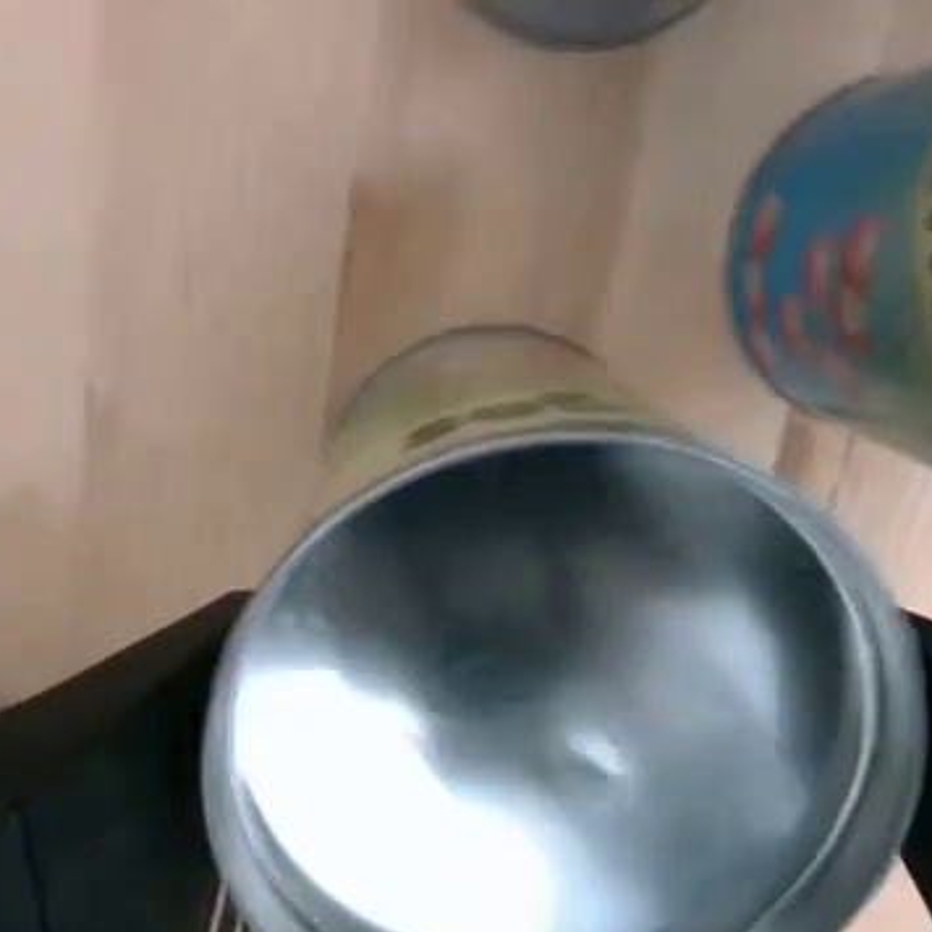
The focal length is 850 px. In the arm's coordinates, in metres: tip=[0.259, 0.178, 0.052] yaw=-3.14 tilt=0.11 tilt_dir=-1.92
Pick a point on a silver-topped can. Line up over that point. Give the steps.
Silver-topped can: pixel (558, 695)
Spot straight below the gripper: (557, 622)
Error right in the picture ≈ -0.003 m
Error up in the picture ≈ 0.002 m
Picture right, in the arm's axes = (cos(yaw), sin(yaw)) = (cos(-3.14), sin(-3.14)) = (-1.000, -0.002)
Picture up, in the arm's axes = (-sin(yaw), cos(yaw)) = (0.002, -1.000)
Move = error right * picture right + error up * picture up = -0.003 * (-1.000, -0.002) + 0.002 * (0.002, -1.000) = (0.003, -0.002) m
Goal = tip + move = (0.259, 0.178) + (0.003, -0.002) = (0.262, 0.176) m
Distance to move = sqrt(0.003^2 + (-0.002)^2) = 0.004 m
Lined up to begin with (within 0.02 m)? 0.004 < 0.02, so yes
